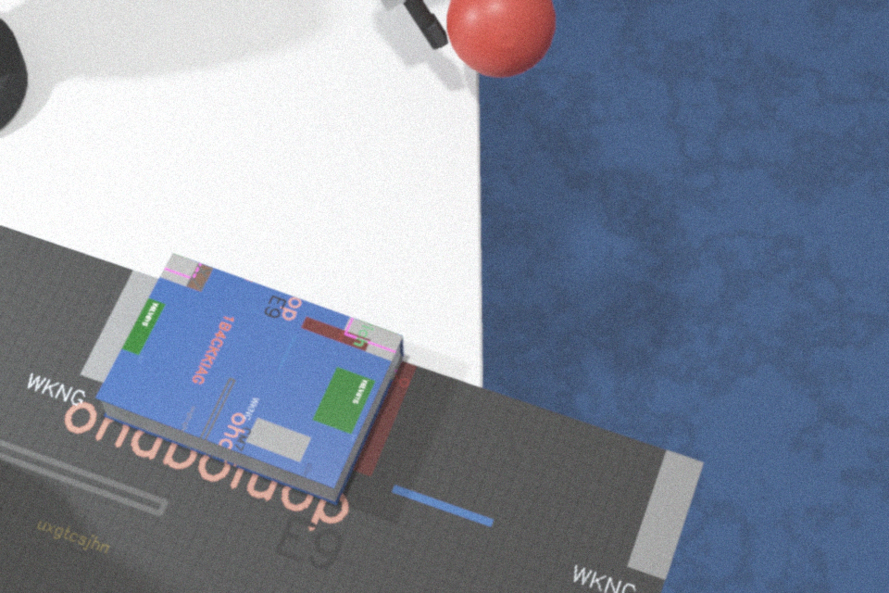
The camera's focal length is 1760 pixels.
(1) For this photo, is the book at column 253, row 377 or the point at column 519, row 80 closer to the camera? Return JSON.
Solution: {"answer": "book at column 253, row 377"}
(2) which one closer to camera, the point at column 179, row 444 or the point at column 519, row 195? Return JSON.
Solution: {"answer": "point at column 179, row 444"}
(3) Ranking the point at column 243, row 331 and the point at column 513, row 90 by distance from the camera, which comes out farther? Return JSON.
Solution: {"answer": "point at column 513, row 90"}
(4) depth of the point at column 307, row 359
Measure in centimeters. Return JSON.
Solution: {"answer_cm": 119}
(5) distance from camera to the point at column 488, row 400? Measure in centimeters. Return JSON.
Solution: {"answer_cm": 121}
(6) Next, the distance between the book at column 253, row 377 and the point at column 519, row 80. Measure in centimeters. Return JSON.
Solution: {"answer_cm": 116}
